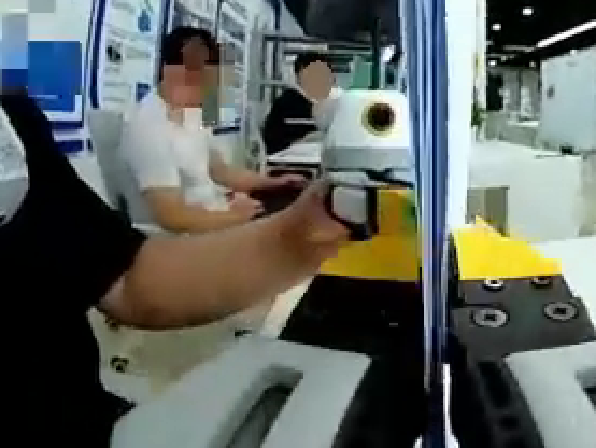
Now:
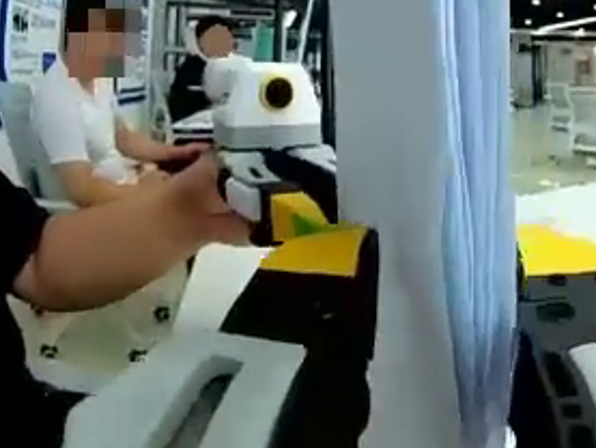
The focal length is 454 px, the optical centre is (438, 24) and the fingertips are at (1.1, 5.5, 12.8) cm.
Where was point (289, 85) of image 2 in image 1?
[390, 109]
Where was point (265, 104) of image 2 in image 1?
[368, 126]
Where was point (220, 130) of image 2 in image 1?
[324, 151]
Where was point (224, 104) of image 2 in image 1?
[328, 125]
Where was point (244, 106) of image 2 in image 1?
[347, 127]
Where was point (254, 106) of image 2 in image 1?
[357, 128]
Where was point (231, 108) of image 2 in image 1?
[334, 129]
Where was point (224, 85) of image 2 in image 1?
[330, 109]
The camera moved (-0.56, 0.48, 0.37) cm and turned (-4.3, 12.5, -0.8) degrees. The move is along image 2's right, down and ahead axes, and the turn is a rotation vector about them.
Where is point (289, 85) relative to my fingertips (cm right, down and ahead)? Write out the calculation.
In image 1: (390, 109)
Lens distortion: too large to triangulate
Depth by eye ≈ 32.3 cm
Right of the camera ≈ -11.1 cm
Down from the camera ≈ 4.5 cm
From the fingertips = (right, down, depth) - fingertips = (-11.1, 4.5, 32.3) - (1.1, 5.5, 12.8) = (-12.2, -1.0, 19.5) cm
Between the fingers? no
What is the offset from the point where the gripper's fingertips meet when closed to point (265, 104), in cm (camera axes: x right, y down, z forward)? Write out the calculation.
In image 1: (368, 126)
Lens distortion: too large to triangulate
Depth by eye ≈ 31.0 cm
Right of the camera ≈ -12.6 cm
Down from the camera ≈ 5.8 cm
From the fingertips = (right, down, depth) - fingertips = (-12.6, 5.8, 31.0) - (1.1, 5.5, 12.8) = (-13.7, 0.3, 18.2) cm
Between the fingers? no
